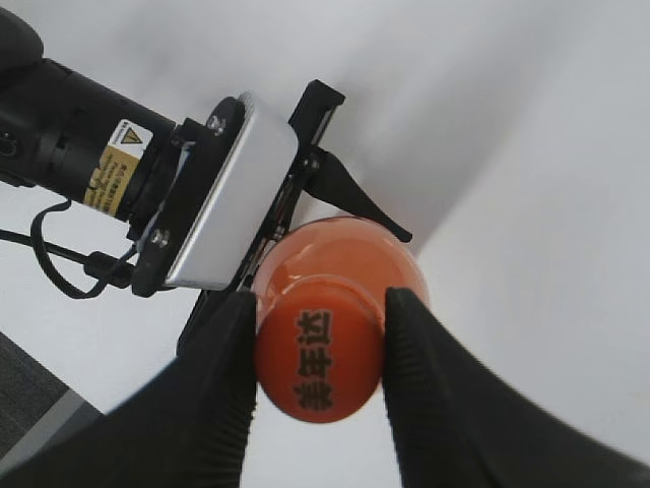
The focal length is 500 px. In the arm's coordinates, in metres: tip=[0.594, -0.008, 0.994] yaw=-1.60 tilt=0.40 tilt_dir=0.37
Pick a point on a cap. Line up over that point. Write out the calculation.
Cap: pixel (320, 356)
Going straight down, the gripper lands at: (322, 330)
Offset right in the picture ≈ 0.001 m
Offset up in the picture ≈ -0.002 m
Picture right, in the arm's axes = (cos(yaw), sin(yaw)) = (cos(-1.60), sin(-1.60)) = (-0.029, -1.000)
Picture up, in the arm's axes = (-sin(yaw), cos(yaw)) = (1.000, -0.029)
Move = offset right · picture right + offset up · picture up = 0.001 · (-0.029, -1.000) + (-0.002) · (1.000, -0.029) = (-0.002, -0.001) m
Target = tip + move = (0.594, -0.008) + (-0.002, -0.001) = (0.592, -0.009) m
Distance to move = √((-0.002)² + (-0.001)²) = 0.002 m
Already lined up (within 0.02 m)? 0.002 < 0.02, so yes
